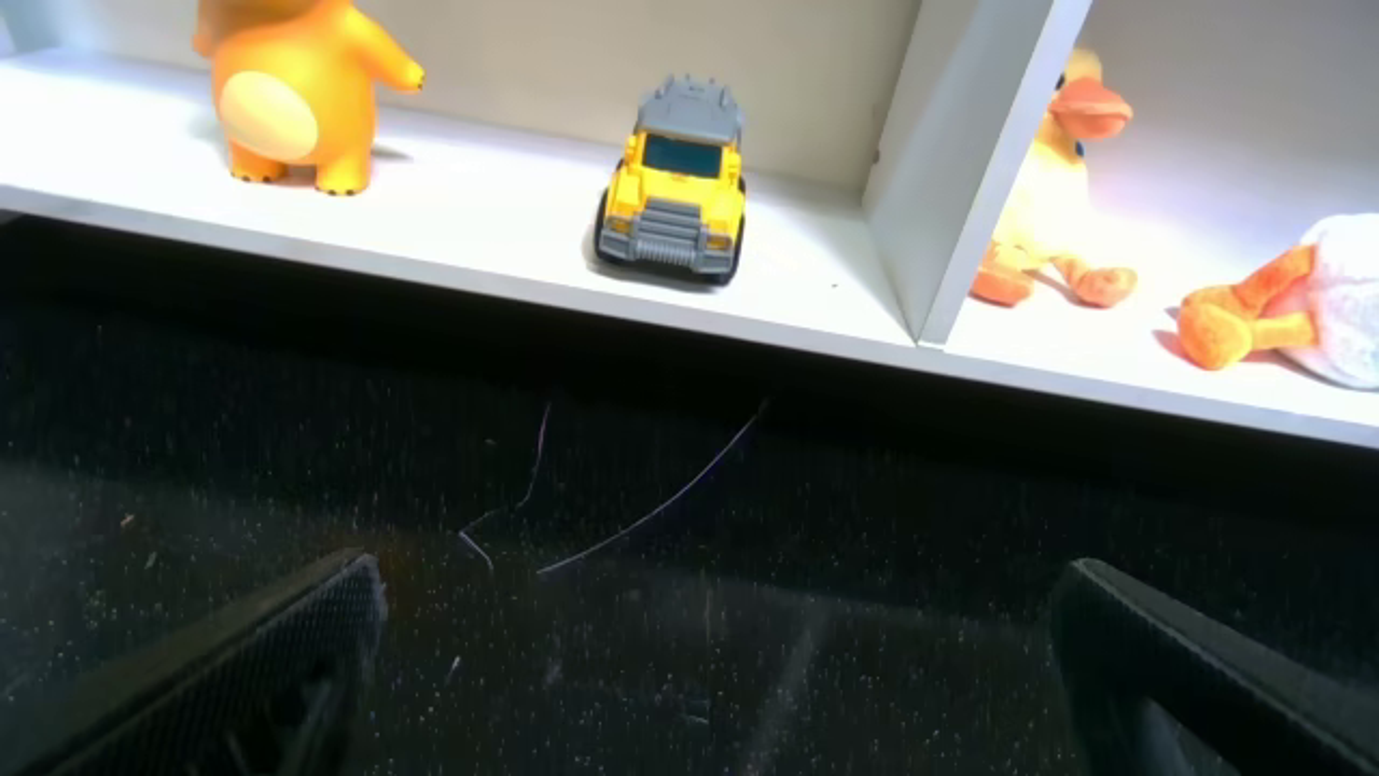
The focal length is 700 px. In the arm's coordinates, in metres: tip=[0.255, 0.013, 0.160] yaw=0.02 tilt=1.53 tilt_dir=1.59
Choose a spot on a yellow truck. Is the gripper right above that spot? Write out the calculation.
Yellow truck: at (679, 177)
Going straight down, the gripper lands: below the picture
Error right in the picture ~ -0.016 m
Error up in the picture ~ 0.223 m
Picture right, in the arm's axes = (cos(yaw), sin(yaw)) = (cos(0.02), sin(0.02)) = (1.000, 0.020)
Picture up, in the arm's axes = (-sin(yaw), cos(yaw)) = (-0.020, 1.000)
Move = error right * picture right + error up * picture up = -0.016 * (1.000, 0.020) + 0.223 * (-0.020, 1.000) = (-0.020, 0.223) m
New position = tip + move = (0.255, 0.013) + (-0.020, 0.223) = (0.235, 0.236) m
Distance to move = sqrt((-0.020)**2 + 0.223**2) = 0.224 m
Lined up (within 0.02 m)? 0.224 >= 0.02, so no
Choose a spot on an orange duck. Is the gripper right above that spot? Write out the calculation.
Orange duck: at (304, 89)
Going straight down, the gripper lands: below the picture
Error right in the picture ~ -0.182 m
Error up in the picture ~ 0.245 m
Picture right, in the arm's axes = (cos(yaw), sin(yaw)) = (cos(0.02), sin(0.02)) = (1.000, 0.020)
Picture up, in the arm's axes = (-sin(yaw), cos(yaw)) = (-0.020, 1.000)
Move = error right * picture right + error up * picture up = -0.182 * (1.000, 0.020) + 0.245 * (-0.020, 1.000) = (-0.187, 0.241) m
New position = tip + move = (0.255, 0.013) + (-0.187, 0.241) = (0.068, 0.254) m
Distance to move = sqrt((-0.187)**2 + 0.241**2) = 0.305 m
Lined up (within 0.02 m)? 0.305 >= 0.02, so no
